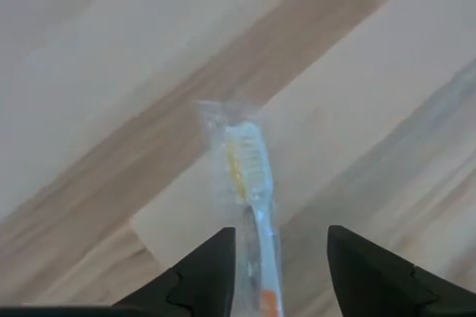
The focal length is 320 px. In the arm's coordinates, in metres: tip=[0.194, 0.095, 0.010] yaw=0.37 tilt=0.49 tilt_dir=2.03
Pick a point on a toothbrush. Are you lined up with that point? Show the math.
Toothbrush: pixel (247, 158)
Spot straight below the gripper: (283, 236)
Offset right in the picture ~ -0.015 m
Offset up in the picture ~ 0.034 m
Picture right, in the arm's axes = (cos(yaw), sin(yaw)) = (cos(0.37), sin(0.37)) = (0.932, 0.362)
Picture up, in the arm's axes = (-sin(yaw), cos(yaw)) = (-0.362, 0.932)
Move = offset right * picture right + offset up * picture up = -0.015 * (0.932, 0.362) + 0.034 * (-0.362, 0.932) = (-0.026, 0.026) m
Goal = tip + move = (0.194, 0.095) + (-0.026, 0.026) = (0.168, 0.121) m
Length of the move = sqrt((-0.026)**2 + 0.026**2) = 0.037 m
Lined up (within 0.02 m)? 0.037 >= 0.02, so no
